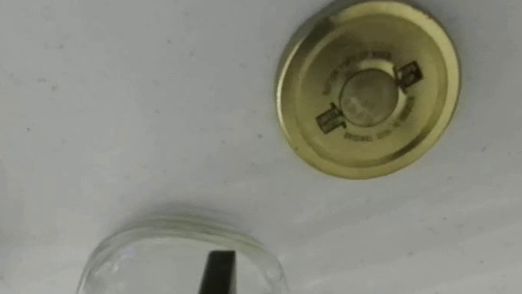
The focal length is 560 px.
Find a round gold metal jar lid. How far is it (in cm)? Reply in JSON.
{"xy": [370, 68], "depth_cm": 19.5}
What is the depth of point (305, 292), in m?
0.26
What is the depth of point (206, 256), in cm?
23.5
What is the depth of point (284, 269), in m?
0.25
